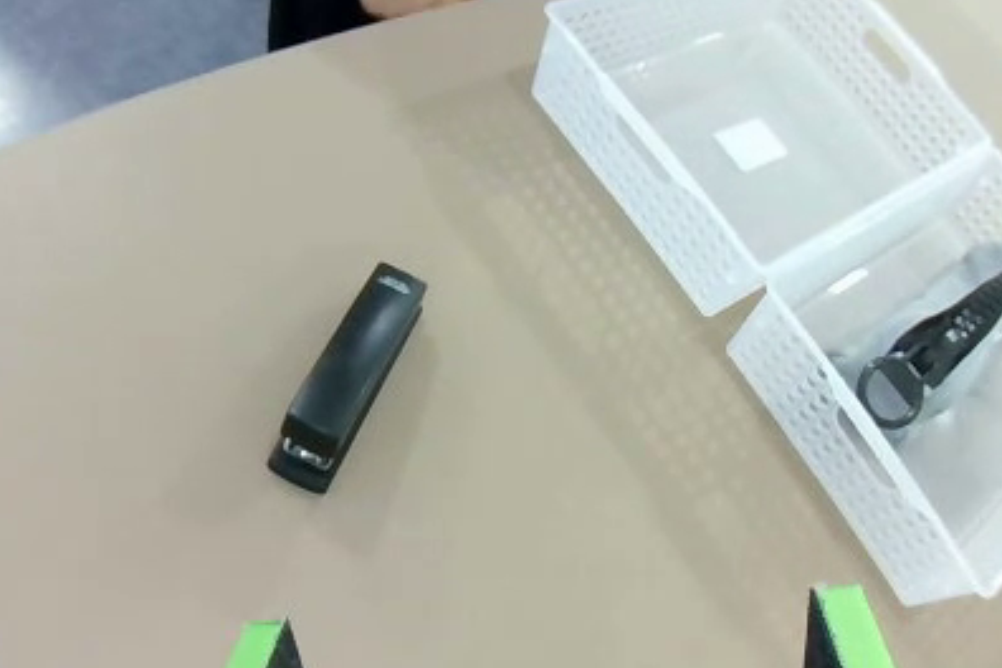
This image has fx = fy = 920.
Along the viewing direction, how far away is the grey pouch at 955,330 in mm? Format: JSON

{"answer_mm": 481}

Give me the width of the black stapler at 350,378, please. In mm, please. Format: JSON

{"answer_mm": 32}

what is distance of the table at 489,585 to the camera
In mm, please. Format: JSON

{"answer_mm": 446}

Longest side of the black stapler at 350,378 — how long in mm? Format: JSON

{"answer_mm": 119}

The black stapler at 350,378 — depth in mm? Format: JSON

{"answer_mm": 420}

